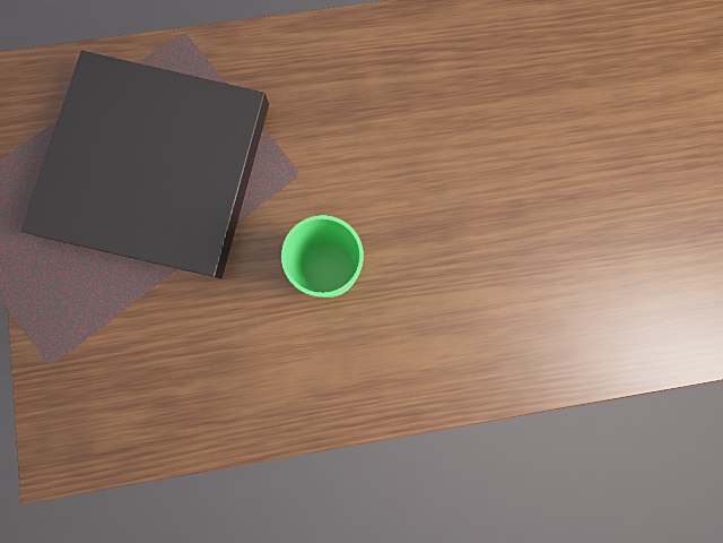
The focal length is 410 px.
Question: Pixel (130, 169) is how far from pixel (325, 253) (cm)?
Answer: 22.6 cm

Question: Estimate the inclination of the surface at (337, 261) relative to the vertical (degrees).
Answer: 90 degrees

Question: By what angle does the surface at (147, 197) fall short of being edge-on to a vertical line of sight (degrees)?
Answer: 90 degrees

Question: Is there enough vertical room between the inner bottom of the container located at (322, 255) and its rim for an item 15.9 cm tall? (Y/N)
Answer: N

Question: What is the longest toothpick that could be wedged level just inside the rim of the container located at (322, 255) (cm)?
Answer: 6.5 cm

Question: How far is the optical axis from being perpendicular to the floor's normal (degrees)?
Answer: 83 degrees

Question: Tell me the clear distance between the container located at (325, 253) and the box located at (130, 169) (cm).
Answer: 7.9 cm

